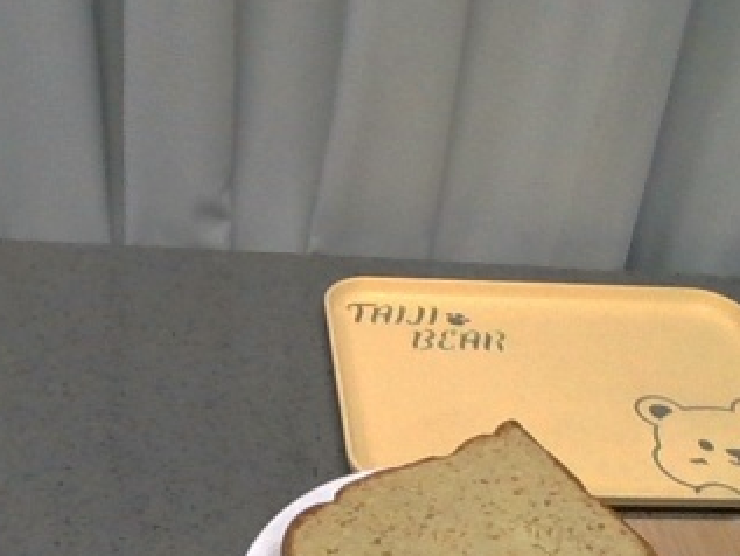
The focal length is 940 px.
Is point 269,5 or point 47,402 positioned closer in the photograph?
point 47,402

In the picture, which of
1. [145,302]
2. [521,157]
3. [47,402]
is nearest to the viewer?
[47,402]

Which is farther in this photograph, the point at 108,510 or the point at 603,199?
the point at 603,199

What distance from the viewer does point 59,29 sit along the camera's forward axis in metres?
0.64

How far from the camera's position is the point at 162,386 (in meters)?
0.57

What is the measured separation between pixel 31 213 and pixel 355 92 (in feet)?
0.88

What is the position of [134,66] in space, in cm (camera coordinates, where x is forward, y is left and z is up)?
(64.9, 16.5, 14.7)

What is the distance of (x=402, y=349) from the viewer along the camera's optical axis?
63.9 centimetres

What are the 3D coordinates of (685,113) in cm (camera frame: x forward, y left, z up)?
(74.2, -23.6, 12.3)

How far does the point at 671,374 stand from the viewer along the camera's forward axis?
2.144 feet

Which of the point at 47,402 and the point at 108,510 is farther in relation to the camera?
the point at 47,402

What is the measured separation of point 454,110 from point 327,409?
25.4cm

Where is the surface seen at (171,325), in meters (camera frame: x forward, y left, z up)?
(0.638, 0.138, -0.033)

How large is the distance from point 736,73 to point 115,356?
19.27 inches

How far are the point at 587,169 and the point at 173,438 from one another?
0.38m

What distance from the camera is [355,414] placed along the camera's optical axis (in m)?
0.57

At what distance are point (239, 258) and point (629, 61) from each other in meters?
0.32

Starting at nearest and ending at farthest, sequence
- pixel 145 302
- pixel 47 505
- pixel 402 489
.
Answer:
pixel 402 489 < pixel 47 505 < pixel 145 302

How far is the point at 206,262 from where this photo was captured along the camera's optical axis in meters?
0.72

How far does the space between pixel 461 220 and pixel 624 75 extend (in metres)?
0.16

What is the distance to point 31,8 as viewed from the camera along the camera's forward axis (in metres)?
0.63

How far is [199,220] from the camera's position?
0.73 metres

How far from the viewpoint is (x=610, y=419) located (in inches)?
23.55
